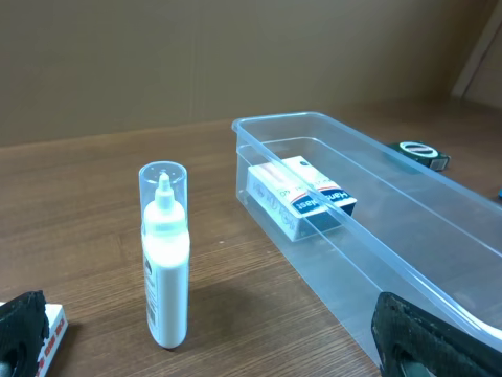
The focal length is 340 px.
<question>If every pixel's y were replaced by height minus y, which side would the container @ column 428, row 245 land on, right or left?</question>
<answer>right</answer>
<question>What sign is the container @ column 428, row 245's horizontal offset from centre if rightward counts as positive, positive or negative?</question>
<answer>positive</answer>
